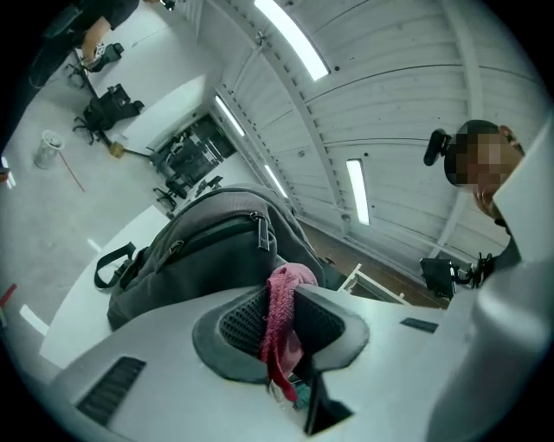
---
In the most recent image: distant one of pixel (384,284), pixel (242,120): pixel (242,120)
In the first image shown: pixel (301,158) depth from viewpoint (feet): 9.3
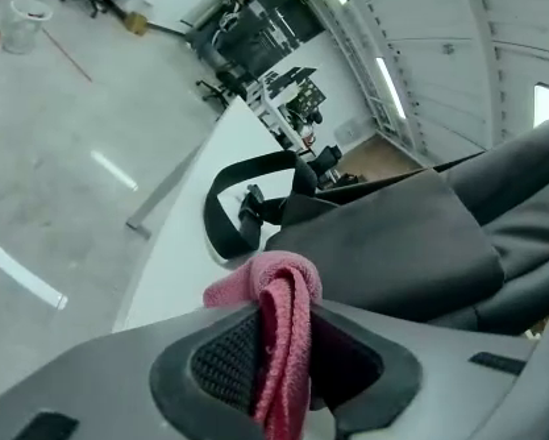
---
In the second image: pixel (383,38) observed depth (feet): 7.5
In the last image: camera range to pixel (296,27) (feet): 10.6
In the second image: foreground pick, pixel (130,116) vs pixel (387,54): pixel (130,116)
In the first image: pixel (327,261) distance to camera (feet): 9.8
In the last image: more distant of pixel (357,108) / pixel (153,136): pixel (357,108)
